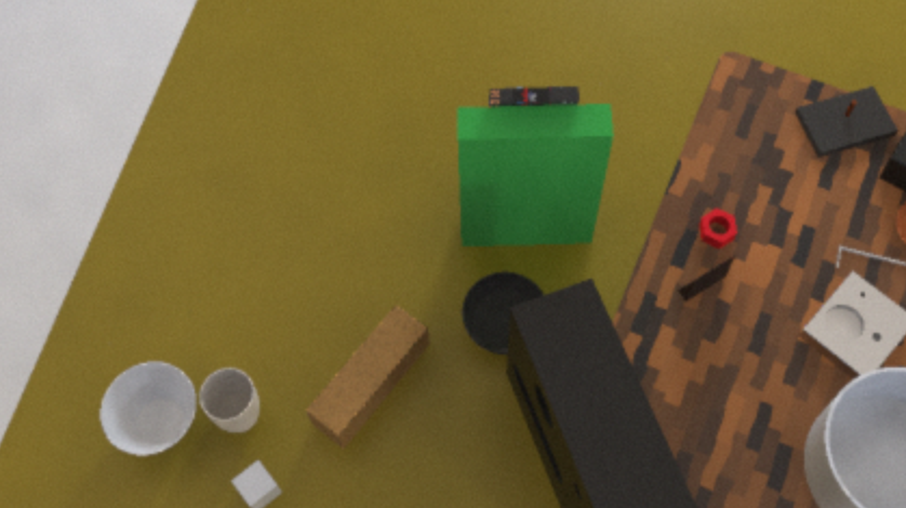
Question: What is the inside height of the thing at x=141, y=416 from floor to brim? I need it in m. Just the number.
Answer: 0.044

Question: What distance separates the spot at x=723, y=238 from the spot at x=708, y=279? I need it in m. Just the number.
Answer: 0.053

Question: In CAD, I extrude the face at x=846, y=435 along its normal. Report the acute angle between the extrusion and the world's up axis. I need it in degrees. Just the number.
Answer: 0

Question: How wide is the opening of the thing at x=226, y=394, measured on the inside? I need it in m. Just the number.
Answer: 0.045

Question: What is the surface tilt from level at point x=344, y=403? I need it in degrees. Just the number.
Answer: 1

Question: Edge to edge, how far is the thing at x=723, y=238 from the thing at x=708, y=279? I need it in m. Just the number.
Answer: 0.018

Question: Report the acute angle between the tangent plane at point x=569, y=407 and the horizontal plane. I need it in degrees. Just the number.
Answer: 0

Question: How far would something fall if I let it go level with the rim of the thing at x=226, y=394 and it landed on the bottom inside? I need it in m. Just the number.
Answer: 0.055

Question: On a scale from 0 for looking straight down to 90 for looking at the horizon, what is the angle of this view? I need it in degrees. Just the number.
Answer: 24

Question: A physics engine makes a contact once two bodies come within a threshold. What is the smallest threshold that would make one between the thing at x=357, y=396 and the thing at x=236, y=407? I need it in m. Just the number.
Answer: 0.045

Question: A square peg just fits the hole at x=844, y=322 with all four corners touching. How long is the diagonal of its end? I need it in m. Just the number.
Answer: 0.037

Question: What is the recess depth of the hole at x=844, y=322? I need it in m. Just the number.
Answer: 0.008

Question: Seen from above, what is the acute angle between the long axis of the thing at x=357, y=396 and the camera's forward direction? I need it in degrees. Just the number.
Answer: 41

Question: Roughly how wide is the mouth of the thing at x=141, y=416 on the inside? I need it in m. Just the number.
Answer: 0.082

